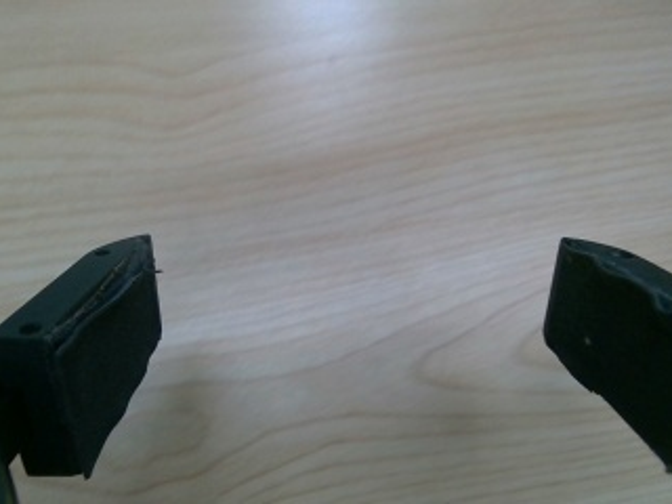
Question: Is the camera more than 0.3 m away from the spot at pixel 666,87? Return JSON.
Answer: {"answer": false}

Question: What's farther from the viewpoint: the spot at pixel 280,70 or the spot at pixel 173,328? Return JSON.
Answer: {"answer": "spot at pixel 280,70"}

Question: how far away is the spot at pixel 204,303 from the camera in this shot
Report lengths in m. Return JSON.
Answer: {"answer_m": 0.122}

Question: Camera-to-spot at pixel 26,213 range? Report lengths in m. Return JSON.
Answer: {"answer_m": 0.128}

Question: Report the depth value at the spot at pixel 660,444. Report lengths in m. Return JSON.
Answer: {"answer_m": 0.074}

Question: What depth does the camera see the spot at pixel 129,471 at? Report lengths in m. Return JSON.
Answer: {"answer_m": 0.101}

